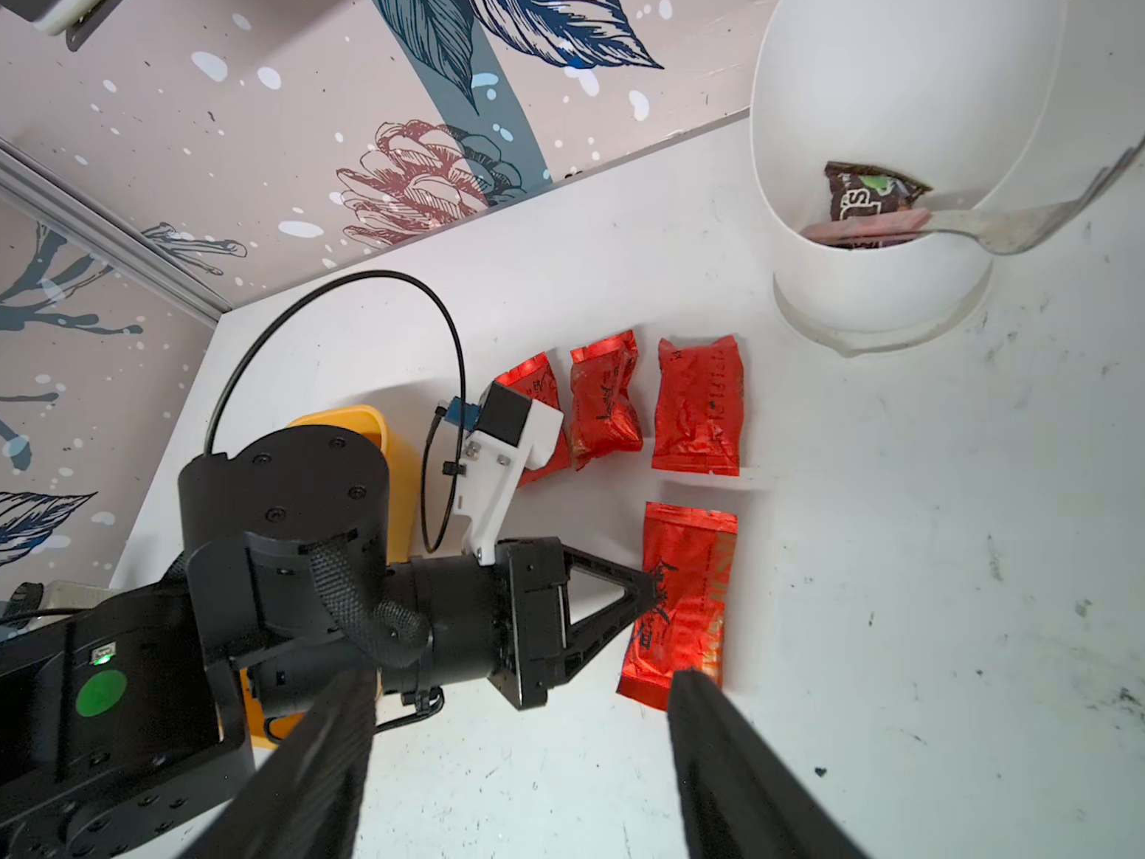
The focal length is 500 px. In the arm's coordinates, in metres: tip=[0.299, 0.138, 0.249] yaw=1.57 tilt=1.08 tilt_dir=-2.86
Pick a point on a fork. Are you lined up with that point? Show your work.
Fork: pixel (1008, 233)
Spot straight below the gripper: (715, 723)
Gap right in the image ≈ 0.158 m
Gap up in the image ≈ 0.149 m
Image right, in the arm's axes = (cos(yaw), sin(yaw)) = (cos(1.57), sin(1.57)) = (0.001, 1.000)
Image up, in the arm's axes = (-sin(yaw), cos(yaw)) = (-1.000, 0.001)
Move = gap right · image right + gap up · image up = 0.158 · (0.001, 1.000) + 0.149 · (-1.000, 0.001) = (-0.149, 0.158) m
Target = tip + move = (0.299, 0.138) + (-0.149, 0.158) = (0.150, 0.296) m
Distance to move = √((-0.149)² + 0.158²) = 0.217 m
Lined up (within 0.02 m)? 0.217 ≥ 0.02, so no
